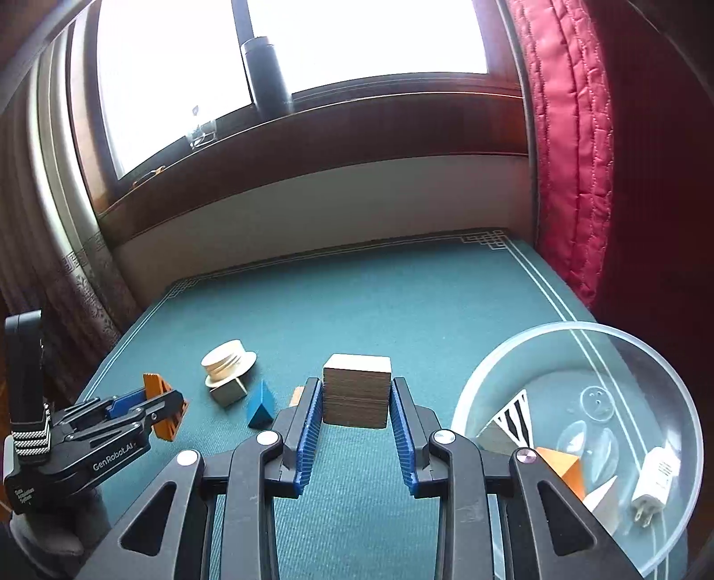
<question>How much distance lies between pixel (143, 299) and pixel (586, 363), point to point, in cm? Roughly is fine. Return JSON.</question>
<answer>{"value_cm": 96}</answer>
<question>Estimate, in the real 3D scene, the distance from pixel (395, 401) to pixel (509, 408). Answer in cm. Roughly is fine. Return JSON.</question>
<answer>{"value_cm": 10}</answer>
<question>How far from pixel (560, 467) is pixel (476, 449), in cm? Roughly is fine. Return JSON.</question>
<answer>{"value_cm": 11}</answer>
<question>From the camera, how far is pixel (143, 299), in cm? Roughly is fine. Return JSON.</question>
<answer>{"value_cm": 63}</answer>
<question>Tell me the distance from the camera to pixel (501, 359). Answer in cm. Roughly is fine. Return JSON.</question>
<answer>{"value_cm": 19}</answer>
<question>Estimate the camera's range to pixel (395, 401). Answer in cm. Roughly is fine. Return JSON.</question>
<answer>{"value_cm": 10}</answer>
<question>Of the two, pixel (586, 363) and pixel (560, 467), which one is farther back? Return JSON.</question>
<answer>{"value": "pixel (586, 363)"}</answer>
